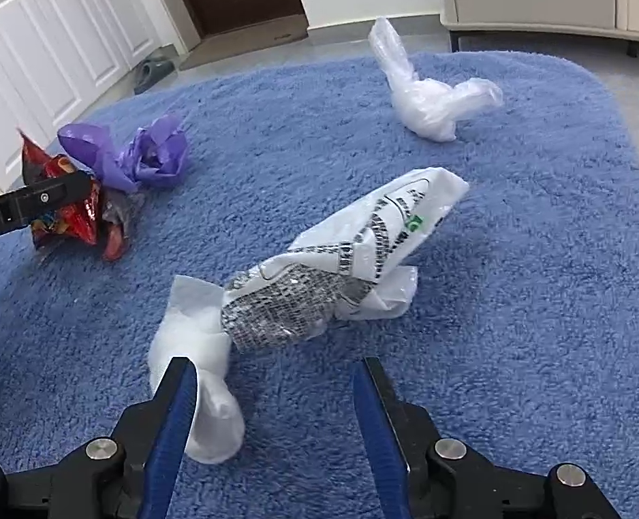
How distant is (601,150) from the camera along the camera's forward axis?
19.4 centimetres

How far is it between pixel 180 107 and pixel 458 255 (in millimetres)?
310

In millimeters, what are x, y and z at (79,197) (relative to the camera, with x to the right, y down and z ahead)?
(-145, -38, 225)

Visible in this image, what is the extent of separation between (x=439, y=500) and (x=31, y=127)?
83.75 inches

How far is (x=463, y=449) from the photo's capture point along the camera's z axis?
77 mm

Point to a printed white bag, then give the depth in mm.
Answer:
(334, 265), 124 mm

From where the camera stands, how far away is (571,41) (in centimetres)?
123.7

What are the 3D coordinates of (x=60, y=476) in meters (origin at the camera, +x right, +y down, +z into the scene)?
(-0.048, 0.042, 0.061)

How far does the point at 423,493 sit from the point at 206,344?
0.106m

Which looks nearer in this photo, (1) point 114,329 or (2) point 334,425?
(2) point 334,425

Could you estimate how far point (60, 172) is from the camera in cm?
22.6

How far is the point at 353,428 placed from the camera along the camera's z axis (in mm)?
140

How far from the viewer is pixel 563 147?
0.665 ft

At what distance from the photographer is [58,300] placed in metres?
0.232

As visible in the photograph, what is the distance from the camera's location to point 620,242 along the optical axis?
0.156 m

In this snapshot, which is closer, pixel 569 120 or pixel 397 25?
pixel 569 120

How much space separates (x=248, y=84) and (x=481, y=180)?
0.801 feet

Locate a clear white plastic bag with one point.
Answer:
(428, 104)

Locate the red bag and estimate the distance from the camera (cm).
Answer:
(65, 215), 23.4 cm

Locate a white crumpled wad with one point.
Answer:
(205, 373)
